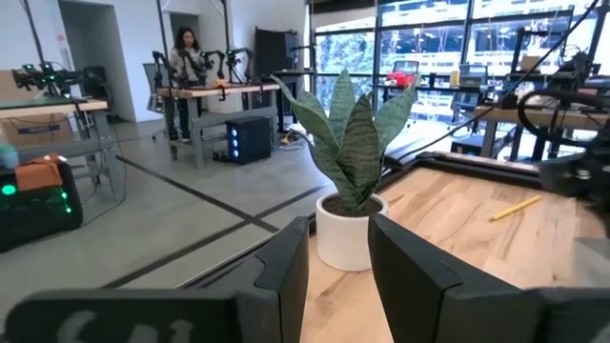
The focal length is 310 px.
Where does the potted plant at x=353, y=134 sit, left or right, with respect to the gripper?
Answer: Right.
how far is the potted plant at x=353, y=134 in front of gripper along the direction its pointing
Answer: 21.3 centimeters along the approach axis.
